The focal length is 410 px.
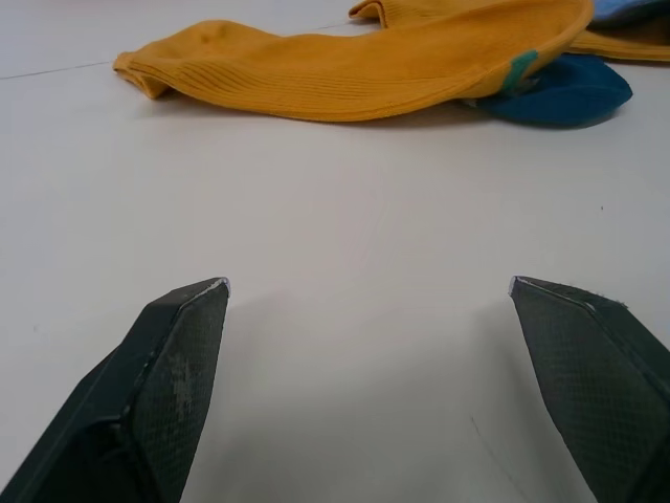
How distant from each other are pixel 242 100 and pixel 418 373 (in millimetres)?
158

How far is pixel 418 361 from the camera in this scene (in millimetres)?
112

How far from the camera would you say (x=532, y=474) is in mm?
92

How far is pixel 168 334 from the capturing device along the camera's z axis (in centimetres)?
6.7

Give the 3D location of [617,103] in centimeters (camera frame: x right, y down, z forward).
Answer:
(12.7, -6.7, 18.4)

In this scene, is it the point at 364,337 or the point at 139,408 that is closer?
the point at 139,408

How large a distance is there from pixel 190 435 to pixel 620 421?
2.80 inches

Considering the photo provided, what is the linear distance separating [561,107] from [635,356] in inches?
6.21

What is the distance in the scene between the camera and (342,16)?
0.301m

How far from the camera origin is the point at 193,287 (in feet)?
0.298

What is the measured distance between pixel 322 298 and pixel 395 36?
161 mm

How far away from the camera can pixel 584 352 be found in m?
0.072

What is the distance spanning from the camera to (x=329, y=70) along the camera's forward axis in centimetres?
21.6

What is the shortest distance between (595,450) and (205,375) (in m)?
0.072

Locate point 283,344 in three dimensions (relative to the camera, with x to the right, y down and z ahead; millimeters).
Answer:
(-15, 26, 116)

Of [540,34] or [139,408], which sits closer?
[139,408]

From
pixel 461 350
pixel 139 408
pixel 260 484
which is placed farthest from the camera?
pixel 461 350

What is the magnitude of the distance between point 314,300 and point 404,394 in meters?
0.038

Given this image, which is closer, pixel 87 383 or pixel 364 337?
pixel 87 383

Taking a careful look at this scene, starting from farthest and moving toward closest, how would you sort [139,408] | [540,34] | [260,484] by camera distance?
[540,34] > [260,484] > [139,408]

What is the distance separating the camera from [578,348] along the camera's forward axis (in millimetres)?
73

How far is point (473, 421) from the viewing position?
10.1cm

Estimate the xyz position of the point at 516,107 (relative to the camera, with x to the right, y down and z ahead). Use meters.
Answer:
(0.082, -0.065, 0.185)
